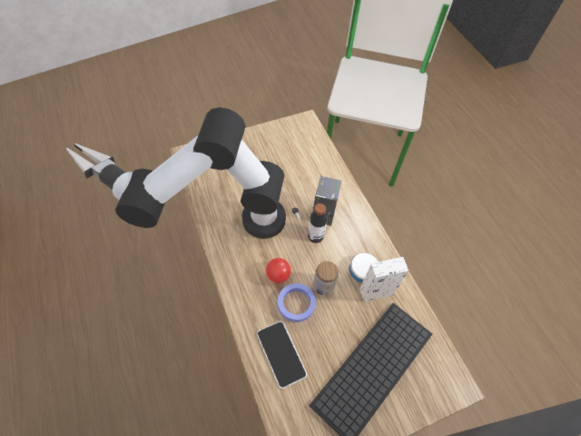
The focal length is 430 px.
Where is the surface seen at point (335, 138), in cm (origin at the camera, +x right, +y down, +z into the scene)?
(26.3, -46.6, 251.6)

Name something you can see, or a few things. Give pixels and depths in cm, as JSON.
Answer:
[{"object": "phone", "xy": [281, 354], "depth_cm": 111.0}, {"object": "bottle", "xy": [318, 223], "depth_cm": 120.0}, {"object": "jar", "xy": [325, 278], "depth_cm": 112.4}, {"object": "box", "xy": [328, 195], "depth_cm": 121.6}]

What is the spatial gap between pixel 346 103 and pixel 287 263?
109.8cm

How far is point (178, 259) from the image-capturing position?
207.5cm

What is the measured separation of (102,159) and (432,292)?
1553 millimetres

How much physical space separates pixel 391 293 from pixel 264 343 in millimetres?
377

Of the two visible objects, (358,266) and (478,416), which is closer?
(358,266)

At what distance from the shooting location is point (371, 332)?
1.142 meters

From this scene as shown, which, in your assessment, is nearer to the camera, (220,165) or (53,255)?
(220,165)

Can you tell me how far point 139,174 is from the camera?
105.2 cm

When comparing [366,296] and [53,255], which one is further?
[53,255]

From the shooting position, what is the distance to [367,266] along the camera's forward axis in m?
1.221

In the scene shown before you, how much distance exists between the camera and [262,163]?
116.5 cm

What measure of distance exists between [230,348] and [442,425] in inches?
36.43

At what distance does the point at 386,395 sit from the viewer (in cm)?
106.0

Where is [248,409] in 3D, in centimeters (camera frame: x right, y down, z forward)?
(-17.1, 77.2, 173.6)

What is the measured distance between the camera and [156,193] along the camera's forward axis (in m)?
1.034

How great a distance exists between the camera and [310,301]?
1.173 m
